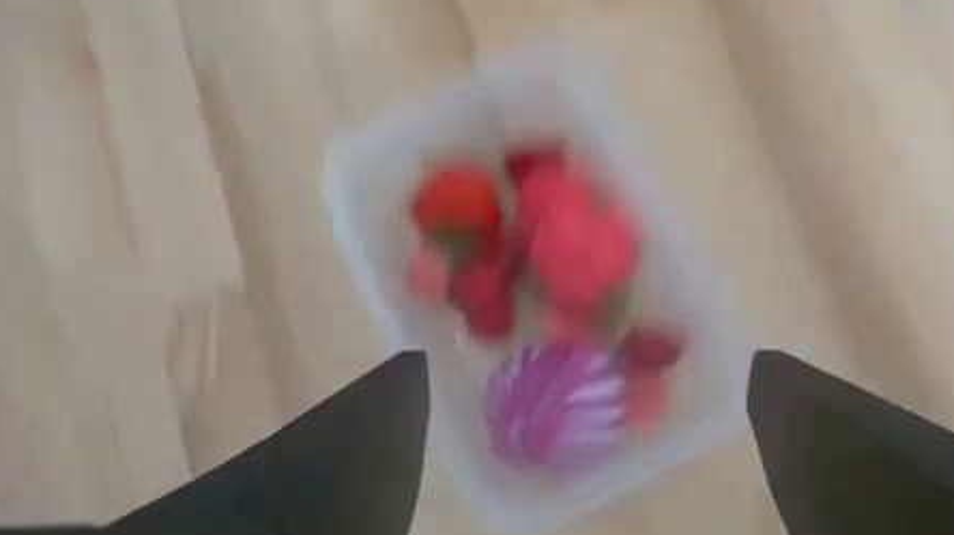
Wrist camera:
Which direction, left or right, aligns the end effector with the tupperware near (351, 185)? left
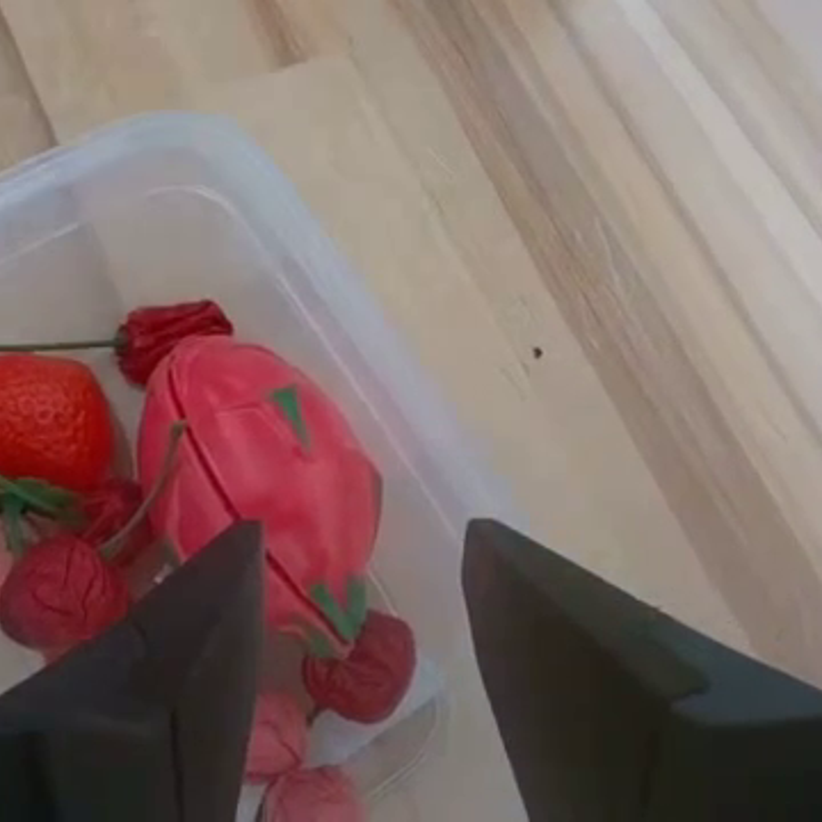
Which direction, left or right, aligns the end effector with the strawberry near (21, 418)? left
